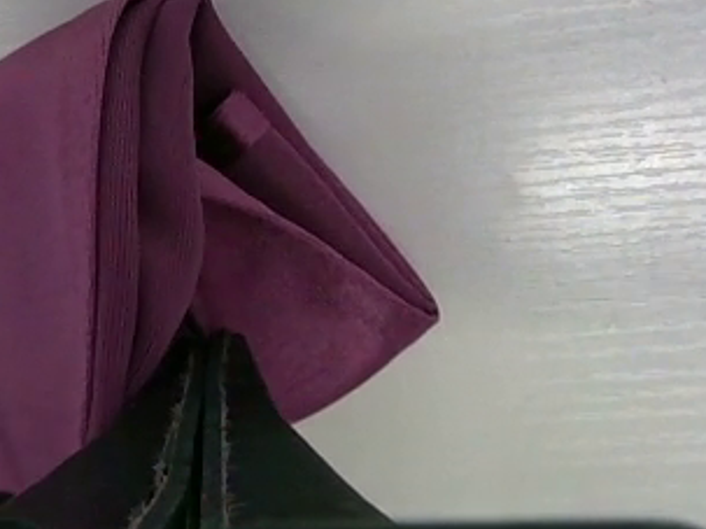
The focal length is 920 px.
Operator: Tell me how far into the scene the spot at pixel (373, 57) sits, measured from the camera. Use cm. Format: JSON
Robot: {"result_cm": 16}
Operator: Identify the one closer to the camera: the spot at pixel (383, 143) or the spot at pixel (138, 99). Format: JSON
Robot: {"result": "spot at pixel (138, 99)"}
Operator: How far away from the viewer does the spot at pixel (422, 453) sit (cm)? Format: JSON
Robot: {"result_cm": 19}
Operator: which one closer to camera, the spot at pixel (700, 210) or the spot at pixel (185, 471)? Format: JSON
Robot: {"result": "spot at pixel (185, 471)"}
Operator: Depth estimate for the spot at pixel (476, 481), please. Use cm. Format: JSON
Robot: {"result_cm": 19}
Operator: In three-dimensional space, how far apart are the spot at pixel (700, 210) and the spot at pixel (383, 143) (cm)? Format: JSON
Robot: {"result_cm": 6}
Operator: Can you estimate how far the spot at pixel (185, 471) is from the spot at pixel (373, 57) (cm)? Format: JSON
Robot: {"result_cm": 9}
